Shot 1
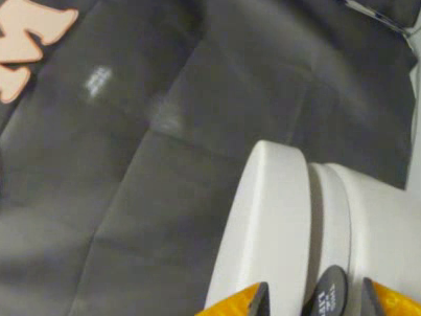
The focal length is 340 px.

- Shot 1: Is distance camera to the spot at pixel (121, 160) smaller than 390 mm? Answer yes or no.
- no
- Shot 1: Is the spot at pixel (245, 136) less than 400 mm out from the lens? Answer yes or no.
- no
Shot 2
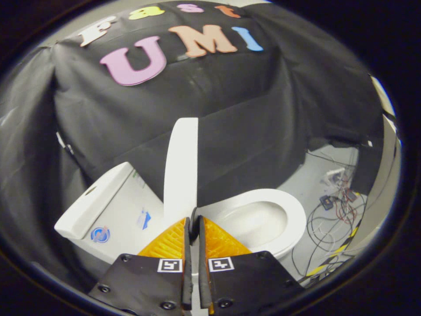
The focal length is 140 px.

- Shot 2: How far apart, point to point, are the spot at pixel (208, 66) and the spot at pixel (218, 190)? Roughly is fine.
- About 801 mm apart.
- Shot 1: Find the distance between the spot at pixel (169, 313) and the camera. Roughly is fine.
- About 697 mm.
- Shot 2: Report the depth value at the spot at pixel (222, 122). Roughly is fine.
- 733 mm from the camera.
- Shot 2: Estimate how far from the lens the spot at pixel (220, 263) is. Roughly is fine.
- I'd say 60 mm.
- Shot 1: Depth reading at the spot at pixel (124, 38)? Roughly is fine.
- It's about 898 mm away.
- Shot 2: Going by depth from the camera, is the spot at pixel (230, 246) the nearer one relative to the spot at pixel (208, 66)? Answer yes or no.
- yes
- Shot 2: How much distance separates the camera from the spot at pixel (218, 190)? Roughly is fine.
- It's 836 mm away.
